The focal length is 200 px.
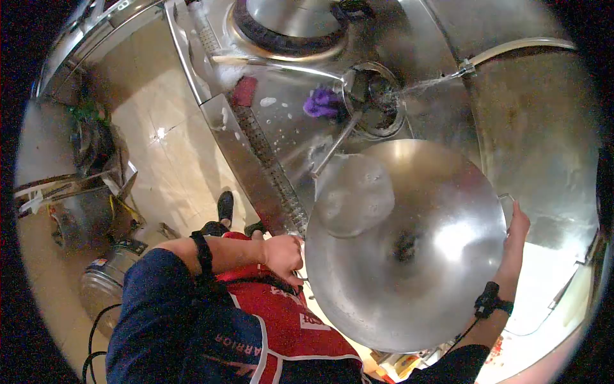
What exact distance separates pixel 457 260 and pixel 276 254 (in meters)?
0.521

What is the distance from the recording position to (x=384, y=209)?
1.957 feet

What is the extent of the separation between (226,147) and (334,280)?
48.1cm

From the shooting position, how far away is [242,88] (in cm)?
50.7

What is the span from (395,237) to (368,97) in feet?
1.573

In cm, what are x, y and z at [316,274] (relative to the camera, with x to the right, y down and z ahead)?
(0.8, 22.7, 50.9)

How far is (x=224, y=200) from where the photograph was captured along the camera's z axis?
3.899ft

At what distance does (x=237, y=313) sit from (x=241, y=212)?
3.431 ft

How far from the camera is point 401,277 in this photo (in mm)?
517

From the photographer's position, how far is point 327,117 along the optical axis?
60.1 cm

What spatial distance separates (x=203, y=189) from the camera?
1134 mm

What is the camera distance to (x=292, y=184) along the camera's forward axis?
624 mm

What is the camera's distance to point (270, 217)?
0.586 m

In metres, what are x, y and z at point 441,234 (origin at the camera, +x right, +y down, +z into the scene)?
(0.399, 0.131, 0.508)

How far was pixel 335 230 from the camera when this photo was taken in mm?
556

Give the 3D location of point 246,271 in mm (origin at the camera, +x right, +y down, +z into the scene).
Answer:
(-132, 155, 346)
